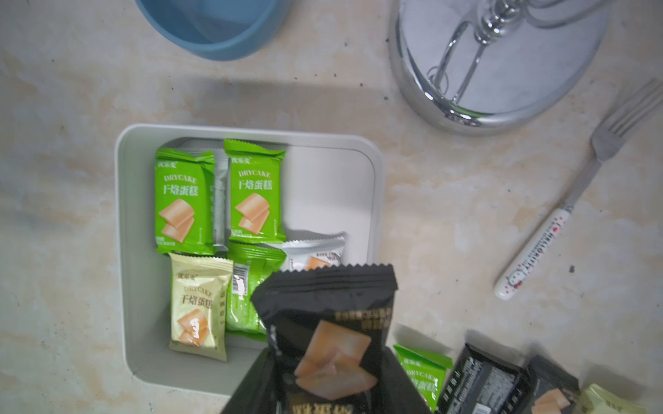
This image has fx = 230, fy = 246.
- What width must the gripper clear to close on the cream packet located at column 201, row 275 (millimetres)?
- approx. 47 millimetres
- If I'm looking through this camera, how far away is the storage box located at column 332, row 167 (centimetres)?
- approx. 20.4 centimetres
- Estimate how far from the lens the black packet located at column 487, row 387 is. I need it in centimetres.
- approx. 20.3 centimetres
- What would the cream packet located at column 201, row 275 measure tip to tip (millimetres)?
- approx. 84 millimetres
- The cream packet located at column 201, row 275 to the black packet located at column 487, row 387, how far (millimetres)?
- approx. 263 millimetres
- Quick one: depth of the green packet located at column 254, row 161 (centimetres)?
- approx. 18.9 centimetres
